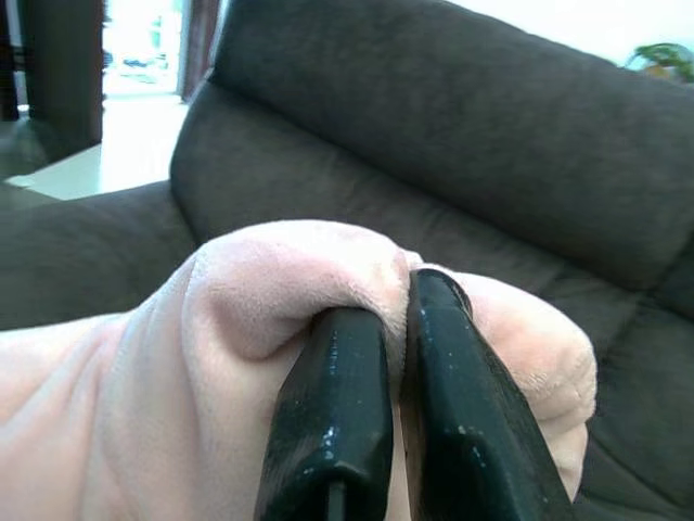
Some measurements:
In this image, the depth of the spot at pixel (182, 376) is roughly 8.6 cm.
In this image, the depth of the spot at pixel (95, 396) is roughly 10.4 cm.
In this image, the depth of the spot at pixel (136, 498) is roughly 8.7 cm.
